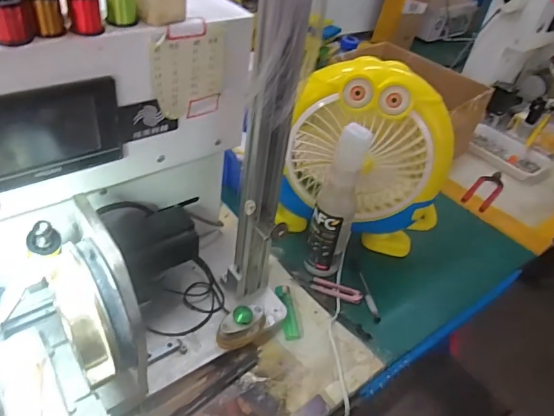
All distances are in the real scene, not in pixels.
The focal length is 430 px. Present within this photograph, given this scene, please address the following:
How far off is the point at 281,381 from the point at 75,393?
217mm

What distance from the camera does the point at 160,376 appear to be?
18.38 inches

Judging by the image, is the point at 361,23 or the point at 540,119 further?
the point at 361,23

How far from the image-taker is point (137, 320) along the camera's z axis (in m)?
0.350

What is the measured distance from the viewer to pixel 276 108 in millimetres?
385

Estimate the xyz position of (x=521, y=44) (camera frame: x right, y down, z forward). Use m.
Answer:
(0.479, -0.322, 0.869)

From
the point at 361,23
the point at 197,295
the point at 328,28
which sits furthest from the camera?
the point at 361,23

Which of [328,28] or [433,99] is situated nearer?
[433,99]

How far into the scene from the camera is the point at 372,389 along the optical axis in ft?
1.623

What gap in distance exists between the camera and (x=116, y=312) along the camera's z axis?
1.081ft

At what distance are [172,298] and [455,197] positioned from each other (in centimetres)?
54.1

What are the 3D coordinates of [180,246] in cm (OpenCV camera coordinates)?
(-11.3, 4.4, 49.8)

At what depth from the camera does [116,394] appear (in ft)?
1.394

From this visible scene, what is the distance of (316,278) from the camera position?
61.7cm

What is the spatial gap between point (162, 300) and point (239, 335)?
0.361ft

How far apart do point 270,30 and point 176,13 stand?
9.1cm

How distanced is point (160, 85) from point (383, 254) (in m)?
0.429

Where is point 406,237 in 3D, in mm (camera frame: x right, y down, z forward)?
(196, 44, 673)

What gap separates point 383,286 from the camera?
0.626 m

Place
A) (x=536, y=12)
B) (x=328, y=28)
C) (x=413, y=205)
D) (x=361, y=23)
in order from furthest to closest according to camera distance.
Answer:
(x=361, y=23)
(x=328, y=28)
(x=536, y=12)
(x=413, y=205)

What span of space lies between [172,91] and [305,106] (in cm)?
22.3

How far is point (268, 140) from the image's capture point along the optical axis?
40.7 cm

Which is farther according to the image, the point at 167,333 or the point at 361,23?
the point at 361,23
